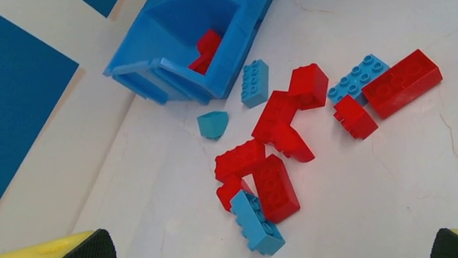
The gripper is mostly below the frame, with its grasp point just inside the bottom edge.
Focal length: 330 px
Please report the left/right offset of the red lego at 416,73 from the gripper. I need it in centimetres.
=> Roughly 13.1 centimeters right for the red lego at 416,73.
Still short of the small teal brick at 255,71 after the jaws advance 20 centimeters straight ahead?
=> yes
Forward distance along the gripper's pointing direction, fingertips to the red lego at 416,73 (centimetres)?
=> About 21.4 centimeters along the axis.
Left or right of the claw is the small teal brick at 255,71?
=> Left, that's it.
